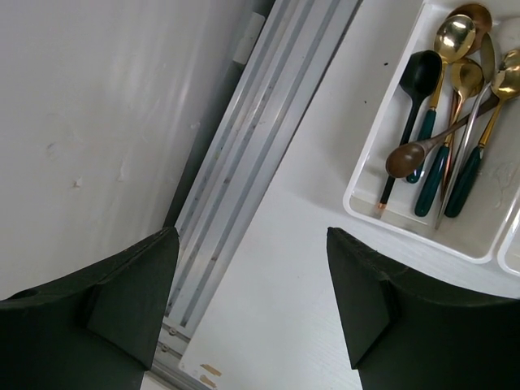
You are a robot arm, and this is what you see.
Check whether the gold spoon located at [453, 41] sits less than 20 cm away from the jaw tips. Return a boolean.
false

